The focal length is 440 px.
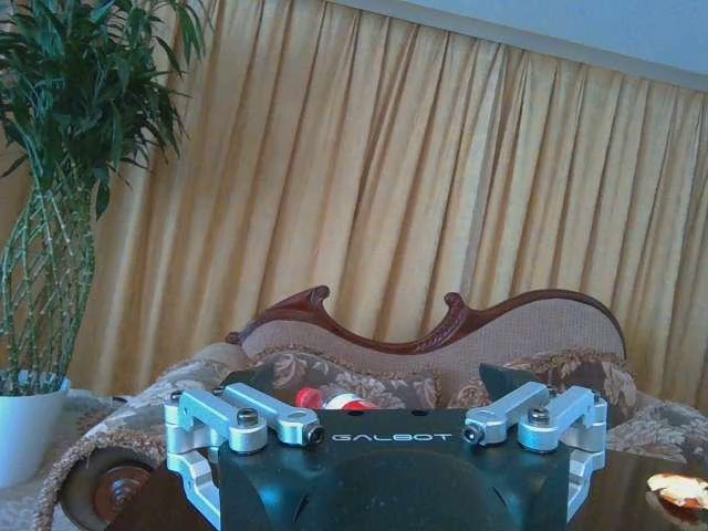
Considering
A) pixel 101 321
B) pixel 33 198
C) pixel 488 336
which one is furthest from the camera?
pixel 101 321

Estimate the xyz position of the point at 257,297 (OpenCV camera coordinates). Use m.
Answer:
(-0.516, 0.138, 2.301)

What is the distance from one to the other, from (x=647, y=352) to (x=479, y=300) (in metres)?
1.016

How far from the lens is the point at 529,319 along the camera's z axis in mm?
1839

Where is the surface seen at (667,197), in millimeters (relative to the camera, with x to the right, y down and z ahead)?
(1795, -421, 2484)

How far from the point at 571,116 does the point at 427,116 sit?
2.721ft

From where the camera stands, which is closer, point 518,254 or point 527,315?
point 527,315

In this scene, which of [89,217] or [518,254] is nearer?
[89,217]

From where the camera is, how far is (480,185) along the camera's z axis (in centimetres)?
235.7

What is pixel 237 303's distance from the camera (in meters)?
2.312

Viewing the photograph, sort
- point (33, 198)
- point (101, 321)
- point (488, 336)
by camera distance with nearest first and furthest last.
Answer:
point (33, 198) < point (488, 336) < point (101, 321)

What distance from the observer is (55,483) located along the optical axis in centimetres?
82.8

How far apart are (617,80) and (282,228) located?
205.9 cm

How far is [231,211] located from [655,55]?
2232 mm

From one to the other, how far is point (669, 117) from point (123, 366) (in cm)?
330.8

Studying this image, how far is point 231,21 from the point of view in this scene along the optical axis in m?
2.262

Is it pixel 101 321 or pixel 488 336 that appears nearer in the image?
pixel 488 336

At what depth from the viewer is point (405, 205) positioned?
7.700 ft

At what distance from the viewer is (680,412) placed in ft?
4.994

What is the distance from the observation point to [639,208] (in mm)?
2462

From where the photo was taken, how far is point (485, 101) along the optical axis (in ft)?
7.716

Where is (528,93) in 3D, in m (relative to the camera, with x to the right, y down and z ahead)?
(0.956, -0.980, 2.396)

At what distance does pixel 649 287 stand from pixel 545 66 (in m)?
1.388
